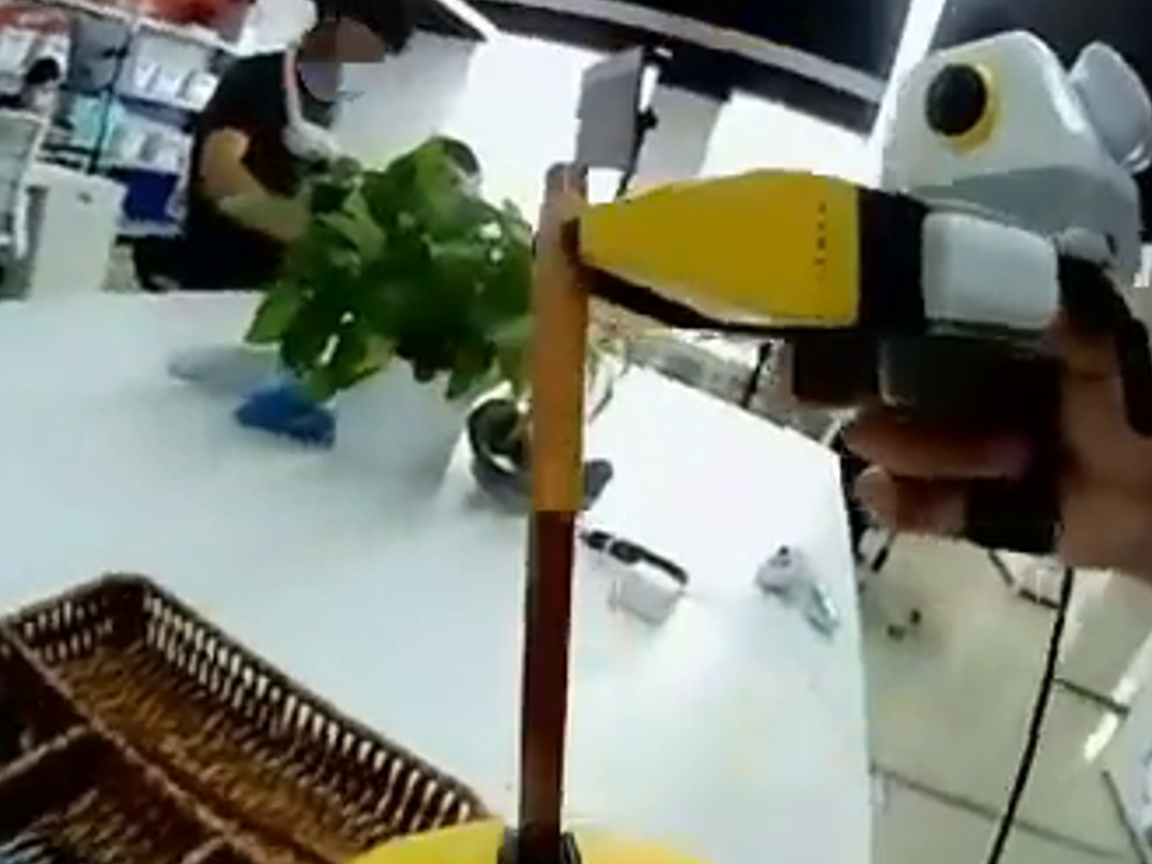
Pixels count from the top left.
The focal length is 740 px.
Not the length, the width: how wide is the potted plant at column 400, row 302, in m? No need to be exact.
0.26 meters
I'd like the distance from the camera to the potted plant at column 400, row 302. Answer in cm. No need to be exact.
64 centimeters
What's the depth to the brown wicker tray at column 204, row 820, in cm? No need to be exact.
25 centimeters
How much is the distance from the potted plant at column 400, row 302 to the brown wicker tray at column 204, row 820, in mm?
486 millimeters
